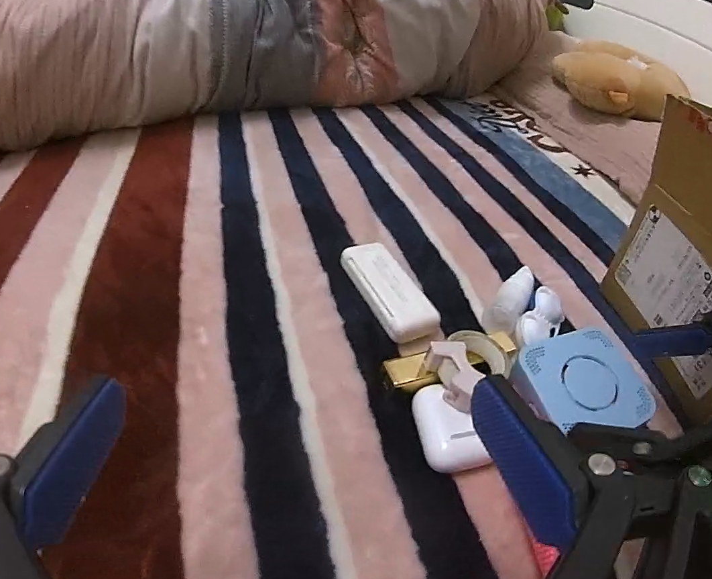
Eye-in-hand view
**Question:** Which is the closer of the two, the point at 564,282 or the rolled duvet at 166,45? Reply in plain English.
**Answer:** Of the rolled duvet at 166,45 and the point at 564,282, the one nearer the lens is the point at 564,282.

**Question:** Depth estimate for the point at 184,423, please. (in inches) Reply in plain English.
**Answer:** From the lens, the point at 184,423 is about 7.7 in away.

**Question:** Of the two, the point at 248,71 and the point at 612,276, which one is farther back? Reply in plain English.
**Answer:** Measured from the camera, the farther of the point at 248,71 and the point at 612,276 is the point at 248,71.

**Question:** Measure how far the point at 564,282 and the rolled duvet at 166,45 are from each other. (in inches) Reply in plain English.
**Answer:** A string stretched from the point at 564,282 to the rolled duvet at 166,45 would measure 19.5 in.

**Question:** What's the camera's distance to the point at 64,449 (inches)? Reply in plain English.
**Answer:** The image puts the point at 64,449 at a depth of 2.7 in.

